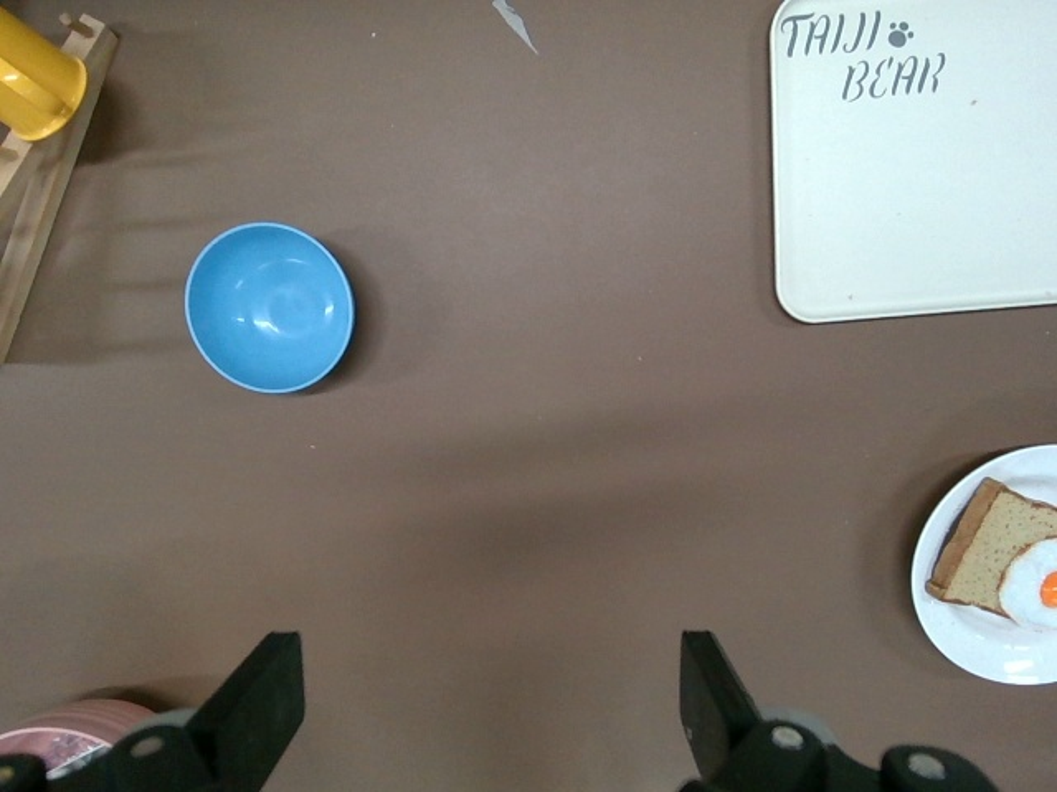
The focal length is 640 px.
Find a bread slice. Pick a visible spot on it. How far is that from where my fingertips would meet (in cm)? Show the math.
Where the fingertips would meet: at (493, 645), depth ~ 16.4 cm
Bread slice: at (1000, 520), depth ~ 53.8 cm
Forward = object depth - fingertip depth = 53.8 - 16.4 = 37.4 cm
Right of the fingertips ~ 40.6 cm
Down from the fingertips ~ 3.7 cm
Straight-line distance = sqrt(forward**2 + right**2 + down**2) = sqrt(37.4**2 + 40.6**2 + 3.7**2) = 55.3 cm
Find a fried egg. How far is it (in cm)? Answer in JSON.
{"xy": [1029, 578], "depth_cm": 55.3}
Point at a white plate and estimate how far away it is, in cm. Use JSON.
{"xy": [996, 650], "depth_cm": 57.4}
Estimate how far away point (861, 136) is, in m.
0.53
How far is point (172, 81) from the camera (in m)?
0.53
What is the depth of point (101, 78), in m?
0.52
